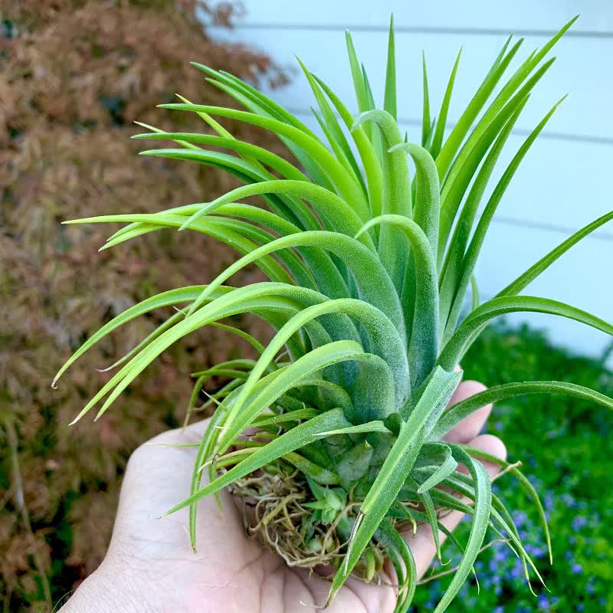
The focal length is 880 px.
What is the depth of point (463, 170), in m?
0.278
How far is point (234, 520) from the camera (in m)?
0.333
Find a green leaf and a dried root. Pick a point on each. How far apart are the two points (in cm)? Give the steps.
Green leaf: at (394, 471), depth ≈ 24.9 cm
Dried root: at (299, 525), depth ≈ 30.7 cm
Gap across the image ≈ 4.0 cm
Depth gap = 30.7 - 24.9 = 5.8 cm
Distance = sqrt(gap across the image^2 + depth gap^2) = sqrt(4.0^2 + 5.8^2) = 7.0 cm
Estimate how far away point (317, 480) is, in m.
0.293
